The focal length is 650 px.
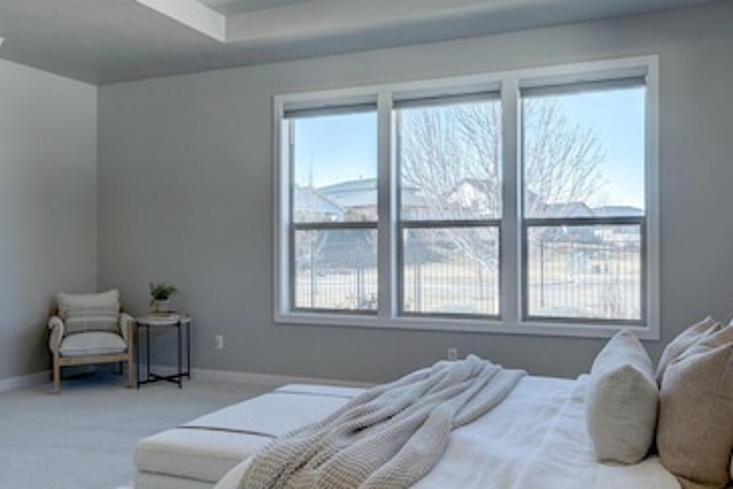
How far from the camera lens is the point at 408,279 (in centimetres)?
529

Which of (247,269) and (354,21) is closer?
(354,21)

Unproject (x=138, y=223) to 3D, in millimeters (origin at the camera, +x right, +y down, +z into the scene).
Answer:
(-2174, -200, 6182)

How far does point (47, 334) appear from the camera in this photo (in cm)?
586

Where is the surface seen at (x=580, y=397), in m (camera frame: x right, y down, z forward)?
(0.86, 0.62, 2.63)

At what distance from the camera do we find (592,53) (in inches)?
182

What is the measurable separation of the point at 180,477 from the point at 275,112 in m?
3.79

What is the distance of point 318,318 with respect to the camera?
542 centimetres

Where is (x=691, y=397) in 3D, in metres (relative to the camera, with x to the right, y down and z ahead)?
(0.87, 0.41, 1.75)

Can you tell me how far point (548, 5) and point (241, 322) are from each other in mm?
3509

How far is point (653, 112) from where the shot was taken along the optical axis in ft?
14.7

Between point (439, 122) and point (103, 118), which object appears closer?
point (439, 122)

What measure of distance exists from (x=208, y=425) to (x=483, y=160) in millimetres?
3228

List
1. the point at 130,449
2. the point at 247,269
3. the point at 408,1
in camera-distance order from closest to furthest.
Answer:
the point at 130,449
the point at 408,1
the point at 247,269

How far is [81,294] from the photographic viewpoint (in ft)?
20.3

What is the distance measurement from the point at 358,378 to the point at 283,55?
8.94 feet

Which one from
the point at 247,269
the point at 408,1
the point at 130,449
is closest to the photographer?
the point at 130,449

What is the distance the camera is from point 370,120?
17.7 ft

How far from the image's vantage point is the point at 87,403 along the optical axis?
4.99m

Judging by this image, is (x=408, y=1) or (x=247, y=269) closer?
(x=408, y=1)

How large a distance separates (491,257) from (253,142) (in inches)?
89.7

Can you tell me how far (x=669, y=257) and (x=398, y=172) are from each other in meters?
2.10

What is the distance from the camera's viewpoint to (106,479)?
3.33 m
